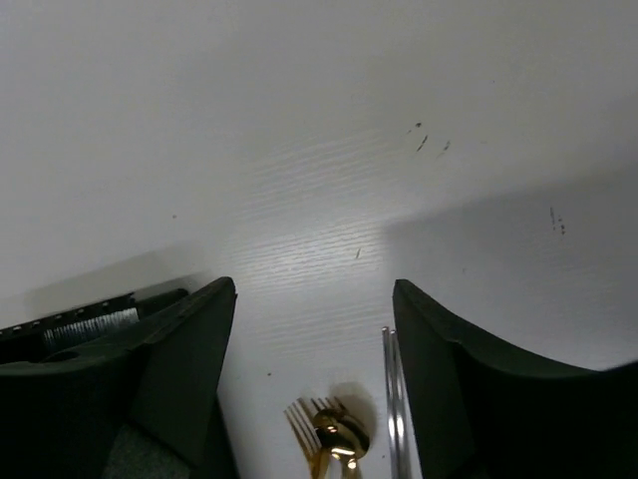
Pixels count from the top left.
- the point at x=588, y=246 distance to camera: 21.3 cm
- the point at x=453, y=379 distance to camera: 7.7 cm
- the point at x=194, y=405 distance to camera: 10.6 cm
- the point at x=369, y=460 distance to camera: 27.0 cm
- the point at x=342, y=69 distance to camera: 25.5 cm
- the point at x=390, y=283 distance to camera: 25.5 cm
